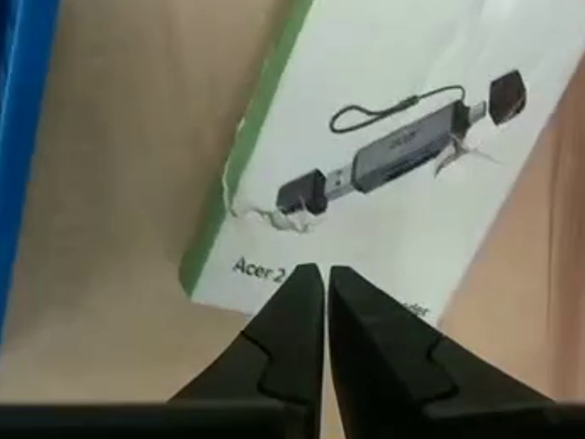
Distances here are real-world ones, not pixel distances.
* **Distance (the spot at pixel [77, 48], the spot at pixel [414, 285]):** 114mm.
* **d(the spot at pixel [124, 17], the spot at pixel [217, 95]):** 30mm.
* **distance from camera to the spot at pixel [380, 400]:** 71mm.
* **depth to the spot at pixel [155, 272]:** 155mm.
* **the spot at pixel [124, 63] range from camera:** 131mm.
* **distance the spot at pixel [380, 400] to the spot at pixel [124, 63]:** 100mm.
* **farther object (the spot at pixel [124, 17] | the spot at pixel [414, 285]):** The spot at pixel [414, 285].
